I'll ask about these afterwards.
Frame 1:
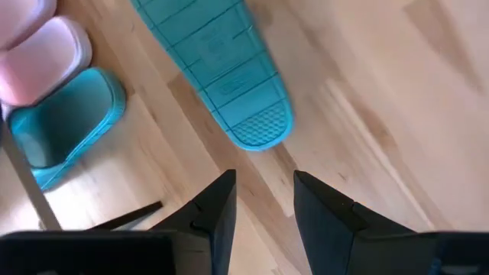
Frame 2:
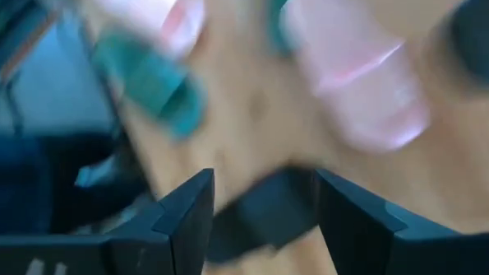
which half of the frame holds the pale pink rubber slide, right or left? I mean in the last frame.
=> Right.
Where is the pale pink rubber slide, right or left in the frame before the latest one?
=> Left.
